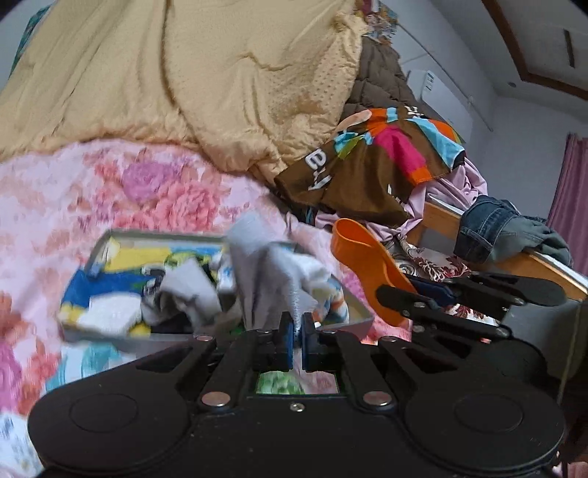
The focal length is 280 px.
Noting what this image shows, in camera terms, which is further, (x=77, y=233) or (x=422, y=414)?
(x=77, y=233)

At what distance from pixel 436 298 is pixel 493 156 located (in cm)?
293.8

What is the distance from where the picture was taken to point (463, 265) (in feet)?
1.43

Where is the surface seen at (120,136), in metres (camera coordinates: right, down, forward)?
(-0.407, -0.271, 0.495)

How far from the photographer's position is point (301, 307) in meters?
0.14

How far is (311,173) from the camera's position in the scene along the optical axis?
0.65 metres

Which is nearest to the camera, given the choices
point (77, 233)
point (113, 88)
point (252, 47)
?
point (77, 233)

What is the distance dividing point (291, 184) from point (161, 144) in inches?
13.30

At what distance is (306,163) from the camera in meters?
0.64

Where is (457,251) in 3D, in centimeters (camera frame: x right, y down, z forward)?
(30.8, -0.4, 46.6)

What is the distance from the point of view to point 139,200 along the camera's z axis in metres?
0.47

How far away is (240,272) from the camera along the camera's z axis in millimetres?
159

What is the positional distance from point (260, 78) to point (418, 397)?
1.00 meters

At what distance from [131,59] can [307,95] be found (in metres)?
0.55

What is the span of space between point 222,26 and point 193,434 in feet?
3.60

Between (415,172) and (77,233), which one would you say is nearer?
(77,233)

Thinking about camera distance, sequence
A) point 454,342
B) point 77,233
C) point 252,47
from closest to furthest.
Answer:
1. point 454,342
2. point 77,233
3. point 252,47

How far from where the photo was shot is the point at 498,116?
6.789 feet

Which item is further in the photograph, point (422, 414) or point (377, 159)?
point (377, 159)

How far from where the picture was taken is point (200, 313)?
0.24m

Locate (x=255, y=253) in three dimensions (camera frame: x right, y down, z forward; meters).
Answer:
(-0.023, 0.000, 0.151)

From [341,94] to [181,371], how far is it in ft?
2.70

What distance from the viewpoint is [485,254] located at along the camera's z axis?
0.42 metres
